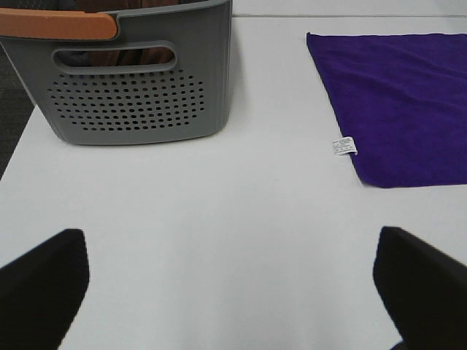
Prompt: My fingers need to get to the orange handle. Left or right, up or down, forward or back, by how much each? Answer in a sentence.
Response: That's 14.8 cm left, 6.9 cm up and 24.0 cm forward.

